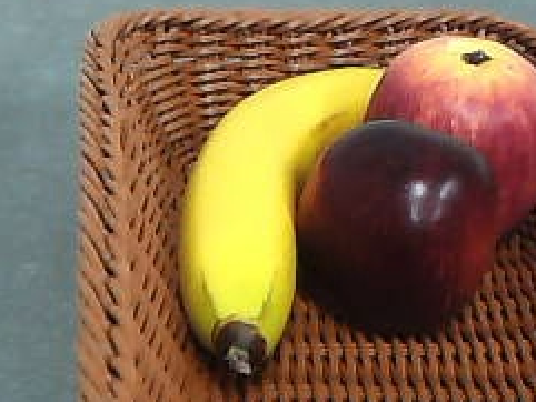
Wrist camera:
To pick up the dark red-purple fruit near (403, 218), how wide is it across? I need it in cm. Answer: 5.9cm or so.
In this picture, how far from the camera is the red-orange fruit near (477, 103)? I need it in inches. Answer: Looks like 13.3in.
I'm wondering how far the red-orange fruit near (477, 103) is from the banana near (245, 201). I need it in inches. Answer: Estimated: 3.4in.
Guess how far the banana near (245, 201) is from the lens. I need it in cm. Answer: About 31.9cm.
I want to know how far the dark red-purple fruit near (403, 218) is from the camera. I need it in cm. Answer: 29.8cm or so.
